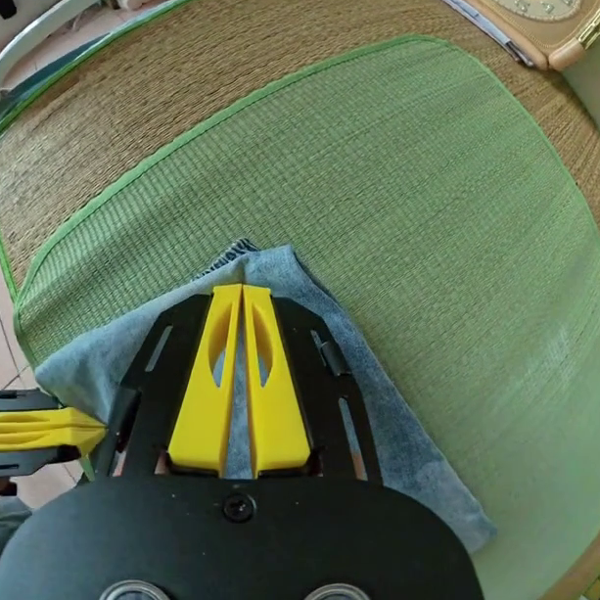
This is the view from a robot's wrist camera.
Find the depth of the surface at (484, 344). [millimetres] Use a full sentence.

The surface at (484, 344) sits 245 millimetres from the camera.

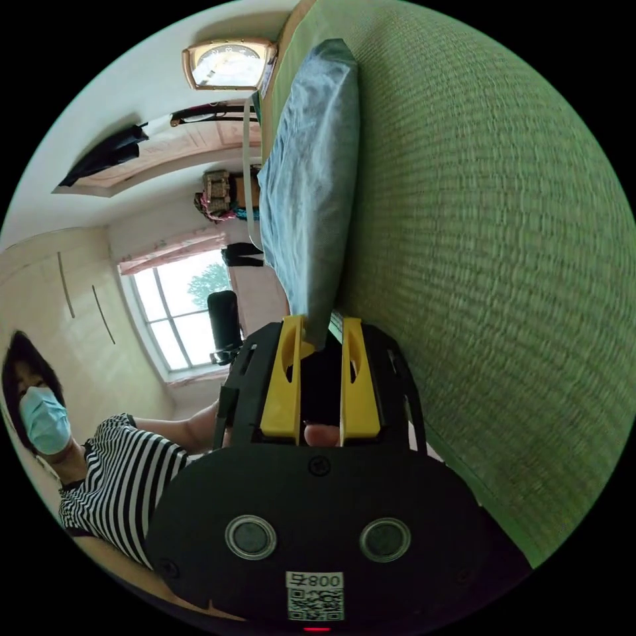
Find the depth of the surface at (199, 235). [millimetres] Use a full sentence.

The surface at (199, 235) sits 2451 millimetres from the camera.

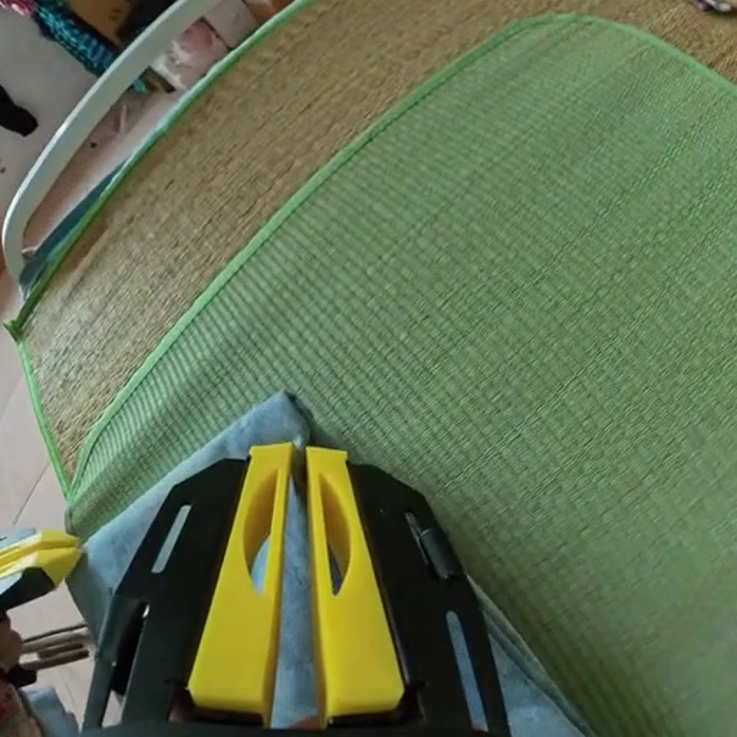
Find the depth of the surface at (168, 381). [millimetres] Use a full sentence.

The surface at (168, 381) sits 303 millimetres from the camera.

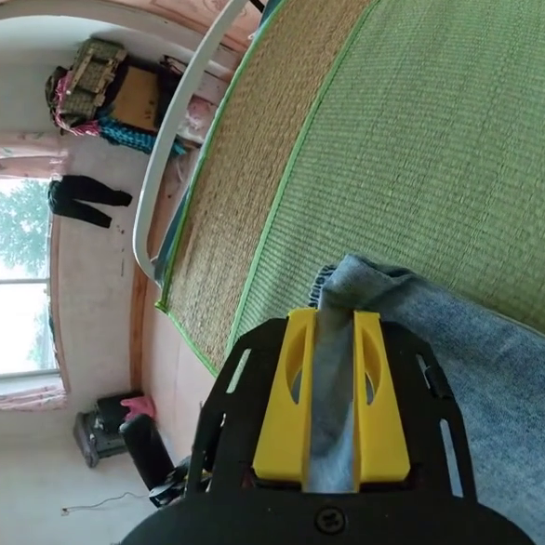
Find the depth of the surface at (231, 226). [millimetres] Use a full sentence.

The surface at (231, 226) sits 410 millimetres from the camera.

